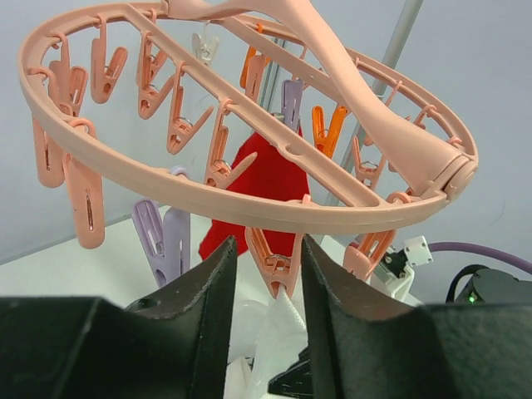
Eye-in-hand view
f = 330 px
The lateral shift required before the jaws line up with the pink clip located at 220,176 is 33 millimetres left.
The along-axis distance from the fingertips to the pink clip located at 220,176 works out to 76 millimetres.
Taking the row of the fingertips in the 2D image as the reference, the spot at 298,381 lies below it.
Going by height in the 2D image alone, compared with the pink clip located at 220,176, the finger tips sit lower.
